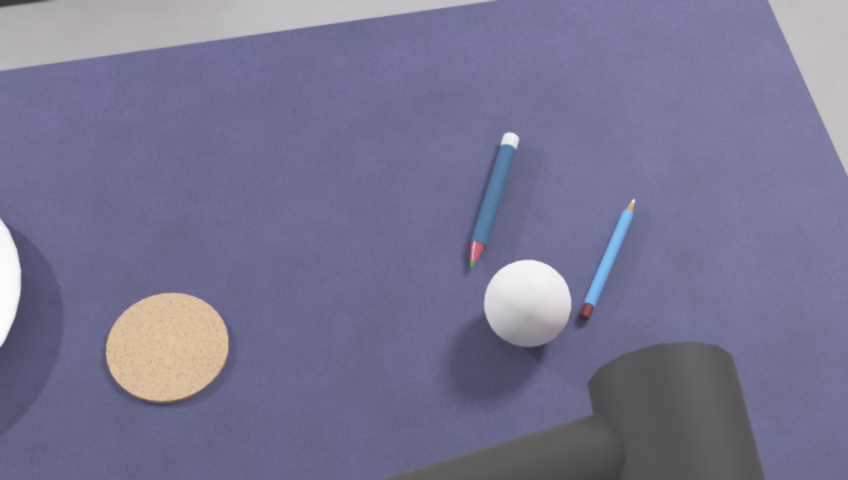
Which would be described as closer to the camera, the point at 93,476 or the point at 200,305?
the point at 93,476

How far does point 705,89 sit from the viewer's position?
1.21m

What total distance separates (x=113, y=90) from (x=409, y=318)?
0.34 metres

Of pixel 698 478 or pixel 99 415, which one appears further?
pixel 99 415

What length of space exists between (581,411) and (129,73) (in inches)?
19.60

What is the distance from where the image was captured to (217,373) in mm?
1041

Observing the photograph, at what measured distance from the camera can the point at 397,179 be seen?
1.15m

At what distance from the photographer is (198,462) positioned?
1.01 meters

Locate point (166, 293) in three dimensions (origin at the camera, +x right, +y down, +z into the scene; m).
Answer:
(-0.204, 0.042, 1.077)

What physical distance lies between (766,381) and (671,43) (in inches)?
13.46

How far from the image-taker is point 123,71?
47.19 inches

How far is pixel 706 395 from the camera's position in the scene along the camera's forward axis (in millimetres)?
706

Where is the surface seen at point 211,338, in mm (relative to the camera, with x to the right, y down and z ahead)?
(-166, 77, 1057)

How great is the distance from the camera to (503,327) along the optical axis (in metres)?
1.03

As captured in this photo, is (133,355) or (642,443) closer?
(642,443)

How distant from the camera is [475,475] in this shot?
72.0 cm

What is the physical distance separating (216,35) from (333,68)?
128.1 centimetres
